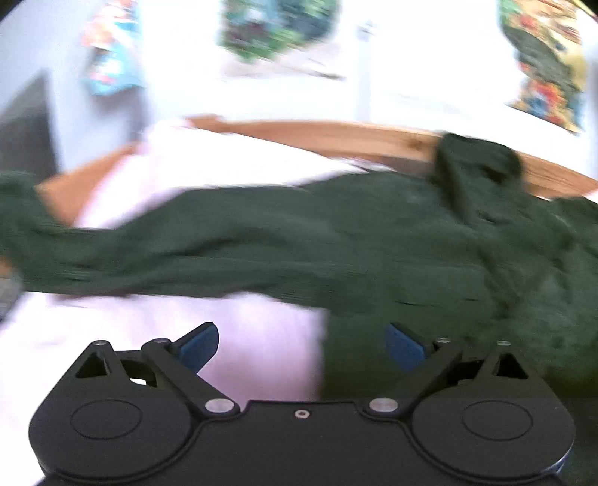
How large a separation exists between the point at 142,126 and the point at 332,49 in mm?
495

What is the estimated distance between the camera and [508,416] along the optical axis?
4.4 cm

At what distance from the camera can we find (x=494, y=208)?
1.197 ft

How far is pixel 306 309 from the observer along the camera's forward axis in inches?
11.46

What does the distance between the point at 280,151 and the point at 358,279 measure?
22.2 centimetres

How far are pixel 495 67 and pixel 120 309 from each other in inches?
28.08

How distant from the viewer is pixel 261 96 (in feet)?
1.619

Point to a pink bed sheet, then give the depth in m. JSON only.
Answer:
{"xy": [243, 329], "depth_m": 0.252}

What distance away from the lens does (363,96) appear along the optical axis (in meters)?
0.458

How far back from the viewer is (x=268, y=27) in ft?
1.350

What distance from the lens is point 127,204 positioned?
29.9 cm

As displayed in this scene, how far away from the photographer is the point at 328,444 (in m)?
0.047

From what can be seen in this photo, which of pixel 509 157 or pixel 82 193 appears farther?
pixel 509 157

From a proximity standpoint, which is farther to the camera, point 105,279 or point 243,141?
point 243,141

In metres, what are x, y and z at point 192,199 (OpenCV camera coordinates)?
(-0.108, -0.057, 0.262)

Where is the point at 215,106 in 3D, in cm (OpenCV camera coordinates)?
(-18.3, -32.2, 52.0)

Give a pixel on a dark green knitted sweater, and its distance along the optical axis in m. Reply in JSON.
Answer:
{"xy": [336, 239], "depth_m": 0.329}

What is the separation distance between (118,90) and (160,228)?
1.308ft
